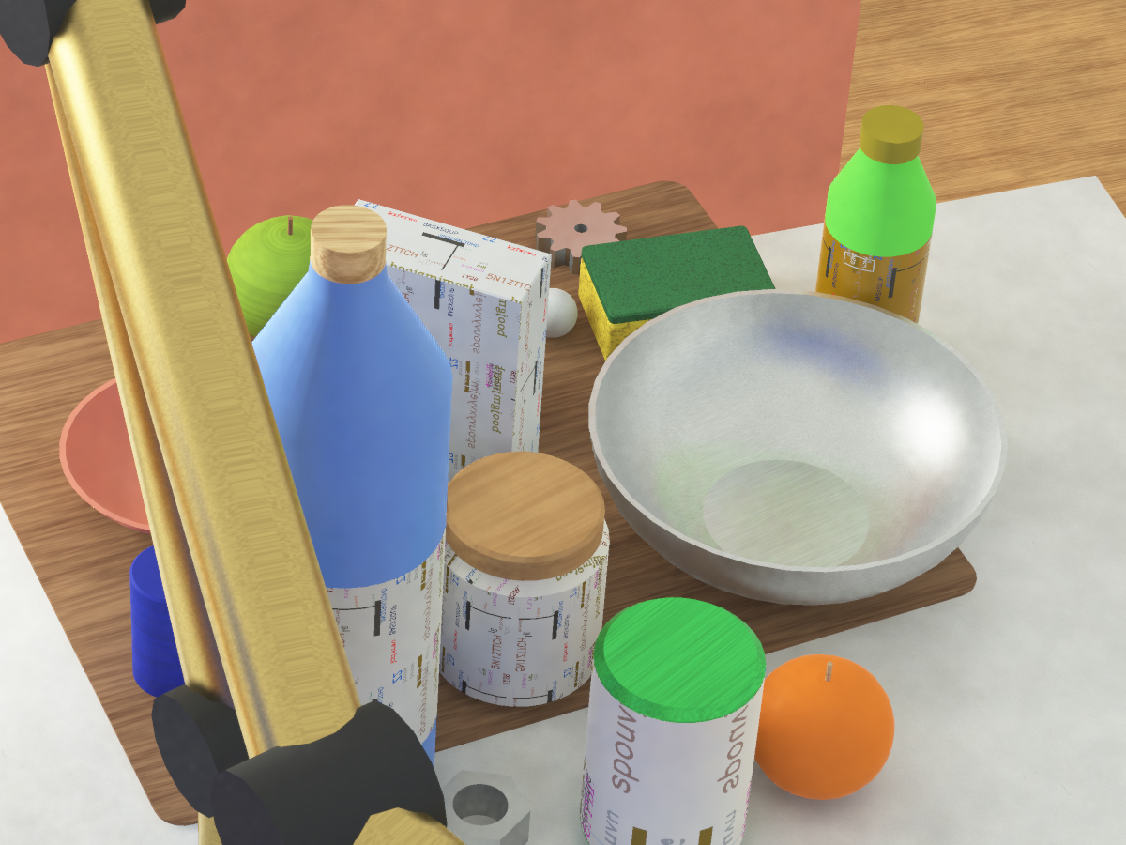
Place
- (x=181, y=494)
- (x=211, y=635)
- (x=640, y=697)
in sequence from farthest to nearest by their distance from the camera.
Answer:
(x=640, y=697) → (x=211, y=635) → (x=181, y=494)

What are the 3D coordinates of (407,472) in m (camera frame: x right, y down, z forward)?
(-0.063, 0.020, 1.540)

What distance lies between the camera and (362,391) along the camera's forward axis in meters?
1.51

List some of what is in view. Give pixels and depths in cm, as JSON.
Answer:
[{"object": "nut", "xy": [488, 803], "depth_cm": 168.6}, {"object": "sponge", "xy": [663, 277], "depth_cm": 192.2}]

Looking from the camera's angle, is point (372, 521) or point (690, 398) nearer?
point (372, 521)

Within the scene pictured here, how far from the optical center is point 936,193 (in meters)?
3.08

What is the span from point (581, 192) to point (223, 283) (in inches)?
42.81

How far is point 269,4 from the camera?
2.23m

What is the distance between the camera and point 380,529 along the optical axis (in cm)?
155.3

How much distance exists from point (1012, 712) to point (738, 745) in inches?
7.50

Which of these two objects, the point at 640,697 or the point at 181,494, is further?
the point at 640,697

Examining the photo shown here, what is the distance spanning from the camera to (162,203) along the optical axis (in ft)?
4.38

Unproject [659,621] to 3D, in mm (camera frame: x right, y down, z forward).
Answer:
(41, 85, 1634)

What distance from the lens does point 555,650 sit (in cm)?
171.3

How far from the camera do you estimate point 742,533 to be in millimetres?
1828

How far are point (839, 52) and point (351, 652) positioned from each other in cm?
90.5

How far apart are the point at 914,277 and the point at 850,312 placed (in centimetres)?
3.6

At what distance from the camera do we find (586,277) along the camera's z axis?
1934mm
